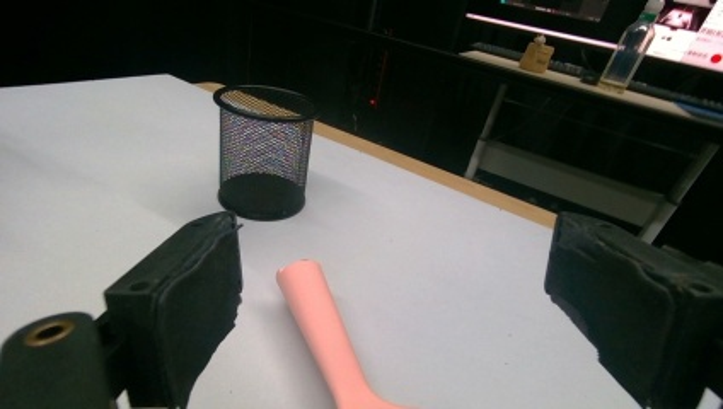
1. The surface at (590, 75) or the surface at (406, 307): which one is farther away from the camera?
The surface at (590, 75).
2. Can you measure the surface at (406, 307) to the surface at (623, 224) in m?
1.72 m.
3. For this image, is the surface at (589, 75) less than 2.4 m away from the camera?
Yes.
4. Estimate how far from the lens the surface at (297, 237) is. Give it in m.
0.32 m.
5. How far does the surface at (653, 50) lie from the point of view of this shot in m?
1.31 m.
